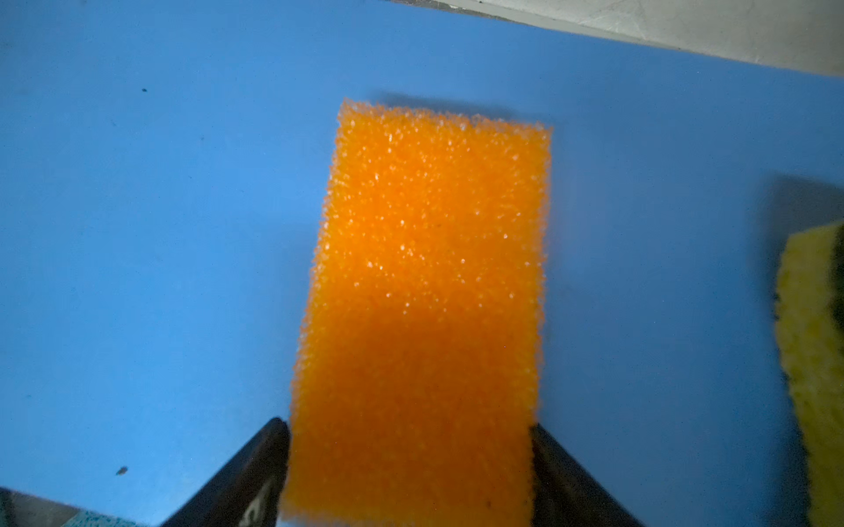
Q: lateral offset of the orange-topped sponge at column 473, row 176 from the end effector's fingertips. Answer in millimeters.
Just about 20 millimeters right.
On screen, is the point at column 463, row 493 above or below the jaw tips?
In the camera image, the point at column 463, row 493 is below the jaw tips.
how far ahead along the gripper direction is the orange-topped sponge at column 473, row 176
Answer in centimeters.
About 3.0 centimeters.
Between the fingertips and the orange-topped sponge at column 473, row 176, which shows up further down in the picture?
The fingertips are further down in the picture.
